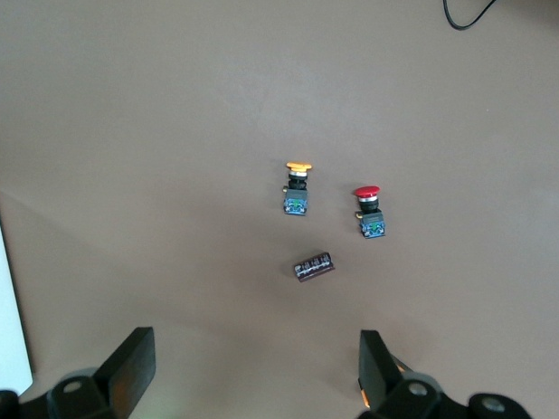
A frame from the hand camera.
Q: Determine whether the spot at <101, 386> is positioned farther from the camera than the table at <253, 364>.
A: nope
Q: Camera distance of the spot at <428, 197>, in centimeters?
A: 56.5 centimetres
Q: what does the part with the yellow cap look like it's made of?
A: It looks mostly plastic, with a blue-green lower body.
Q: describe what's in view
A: Two small parts with round caps, one yellow and one red, and a dark cylinder sit on a plain greyish surface, with black gripper fingers at the bottom edge.
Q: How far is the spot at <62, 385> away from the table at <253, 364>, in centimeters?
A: 55.4 centimetres
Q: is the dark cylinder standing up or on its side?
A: It's lying on its side.
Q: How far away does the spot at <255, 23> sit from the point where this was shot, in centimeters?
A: 52.8 centimetres
